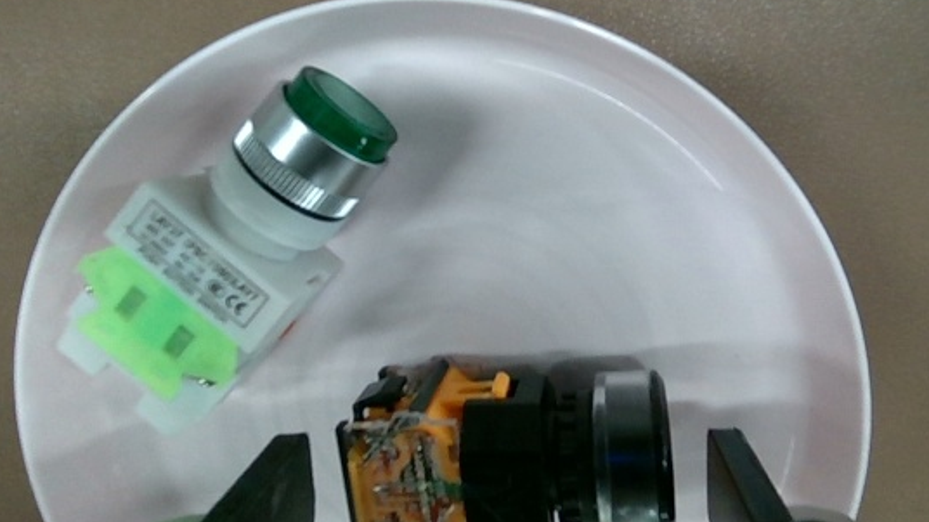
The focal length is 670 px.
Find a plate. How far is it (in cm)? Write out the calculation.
Location: (571, 203)
Edge pixels: (23, 302), (851, 302)
Size in pixels = 851 - 23 = 828 px
True size ≈ 17.4 cm
Distance = focal length · true size / size in pixels = 670 · 17.4 / 828 = 14.1 cm
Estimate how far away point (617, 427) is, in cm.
13.7
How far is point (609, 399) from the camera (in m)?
0.141
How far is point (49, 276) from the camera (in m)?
0.141
